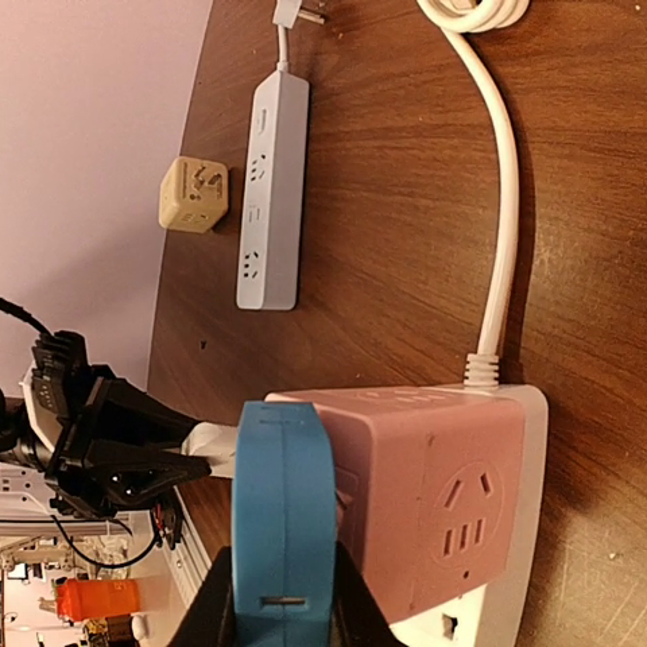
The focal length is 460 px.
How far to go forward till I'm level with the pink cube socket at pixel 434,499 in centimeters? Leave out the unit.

1.7

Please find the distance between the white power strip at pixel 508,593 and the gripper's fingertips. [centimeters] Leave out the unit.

10.1

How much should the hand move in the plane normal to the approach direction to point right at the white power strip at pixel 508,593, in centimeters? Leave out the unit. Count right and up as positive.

(8.3, -5.4)

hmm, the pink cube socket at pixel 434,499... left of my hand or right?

right

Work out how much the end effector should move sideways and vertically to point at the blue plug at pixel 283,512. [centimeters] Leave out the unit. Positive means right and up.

(0.0, 2.7)

